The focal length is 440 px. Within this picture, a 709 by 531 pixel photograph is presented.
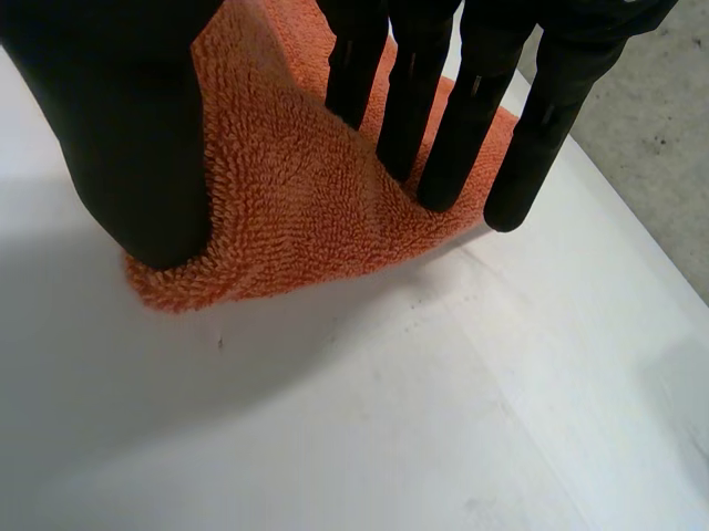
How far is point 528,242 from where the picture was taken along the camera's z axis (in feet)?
0.906

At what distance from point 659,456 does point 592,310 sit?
0.090 m

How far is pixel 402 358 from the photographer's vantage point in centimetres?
15.4

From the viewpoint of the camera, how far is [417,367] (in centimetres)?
15.6

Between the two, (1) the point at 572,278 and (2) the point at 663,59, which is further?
(2) the point at 663,59

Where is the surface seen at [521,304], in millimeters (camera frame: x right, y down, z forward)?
(88, 22, 226)

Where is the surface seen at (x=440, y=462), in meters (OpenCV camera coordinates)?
(0.029, 0.065, 0.140)

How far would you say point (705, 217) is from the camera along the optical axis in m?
0.548

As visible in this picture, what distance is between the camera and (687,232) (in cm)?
56.3

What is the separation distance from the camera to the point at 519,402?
18.0cm

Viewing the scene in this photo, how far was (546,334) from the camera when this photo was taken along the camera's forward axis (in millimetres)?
226

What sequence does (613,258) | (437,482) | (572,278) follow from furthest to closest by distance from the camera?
(613,258)
(572,278)
(437,482)

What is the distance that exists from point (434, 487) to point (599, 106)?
24.89 inches

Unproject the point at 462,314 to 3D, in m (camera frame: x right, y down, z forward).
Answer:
(0.049, 0.023, 0.190)

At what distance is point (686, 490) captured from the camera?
0.743 feet

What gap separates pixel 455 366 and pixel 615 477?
0.100 meters

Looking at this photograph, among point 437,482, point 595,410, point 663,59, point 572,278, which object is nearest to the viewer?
point 437,482

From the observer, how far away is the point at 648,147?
0.572 metres

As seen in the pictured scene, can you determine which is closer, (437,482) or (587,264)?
(437,482)

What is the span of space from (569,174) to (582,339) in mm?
274

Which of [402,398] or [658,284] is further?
[658,284]

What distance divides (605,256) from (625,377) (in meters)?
0.146

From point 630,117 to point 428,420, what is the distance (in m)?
0.608
